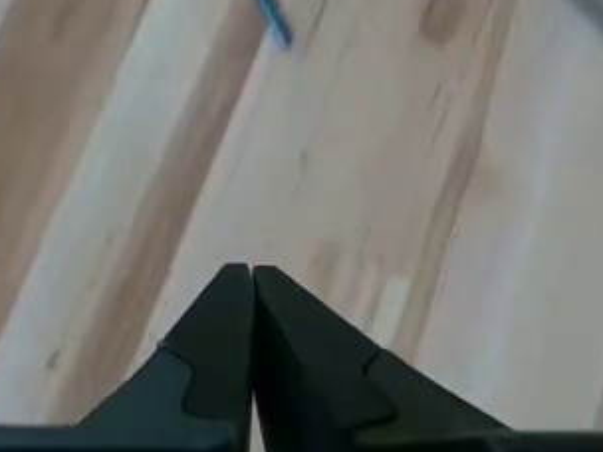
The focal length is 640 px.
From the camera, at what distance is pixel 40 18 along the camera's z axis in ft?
0.68

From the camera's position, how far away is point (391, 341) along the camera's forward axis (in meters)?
0.25

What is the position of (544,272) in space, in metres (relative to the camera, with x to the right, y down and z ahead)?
(0.095, 0.018, 0.275)

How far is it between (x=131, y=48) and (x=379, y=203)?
0.11m

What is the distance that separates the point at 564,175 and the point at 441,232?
0.208ft

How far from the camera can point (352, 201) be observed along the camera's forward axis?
247 millimetres

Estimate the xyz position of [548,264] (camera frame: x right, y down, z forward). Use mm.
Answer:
(97, 15, 276)

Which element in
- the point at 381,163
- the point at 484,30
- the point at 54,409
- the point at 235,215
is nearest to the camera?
the point at 54,409

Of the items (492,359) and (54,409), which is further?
(492,359)

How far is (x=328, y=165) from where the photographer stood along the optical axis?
24.4 cm

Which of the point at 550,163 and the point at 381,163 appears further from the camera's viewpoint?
the point at 550,163

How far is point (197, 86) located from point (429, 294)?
0.12 meters

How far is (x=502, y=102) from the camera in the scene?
10.82 inches

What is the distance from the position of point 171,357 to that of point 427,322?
0.640ft

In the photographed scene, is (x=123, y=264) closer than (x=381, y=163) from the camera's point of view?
Yes

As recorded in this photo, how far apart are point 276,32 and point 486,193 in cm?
10.5

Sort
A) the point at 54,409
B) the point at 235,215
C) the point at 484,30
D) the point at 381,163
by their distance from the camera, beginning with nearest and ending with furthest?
the point at 54,409 < the point at 235,215 < the point at 381,163 < the point at 484,30

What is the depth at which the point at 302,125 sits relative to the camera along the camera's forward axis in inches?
9.51

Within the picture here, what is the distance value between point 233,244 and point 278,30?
83 millimetres

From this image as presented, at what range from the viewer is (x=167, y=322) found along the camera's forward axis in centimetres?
21.8

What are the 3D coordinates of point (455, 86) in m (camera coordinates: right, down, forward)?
(0.060, -0.056, 0.267)

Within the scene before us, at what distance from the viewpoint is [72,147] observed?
21.0cm

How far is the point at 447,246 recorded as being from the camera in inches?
10.24
